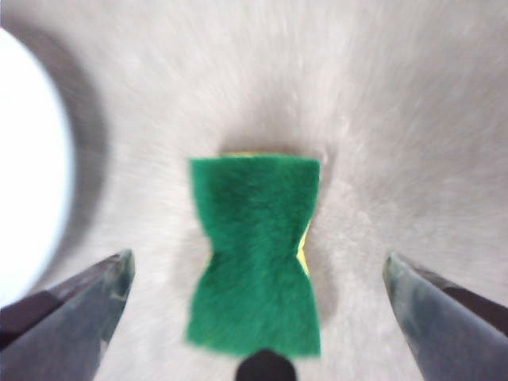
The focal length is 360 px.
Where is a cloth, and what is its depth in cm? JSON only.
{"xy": [255, 255], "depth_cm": 17.3}
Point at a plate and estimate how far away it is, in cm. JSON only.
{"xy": [27, 166], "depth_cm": 21.9}
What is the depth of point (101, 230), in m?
0.217
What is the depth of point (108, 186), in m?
0.219
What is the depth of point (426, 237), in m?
0.199
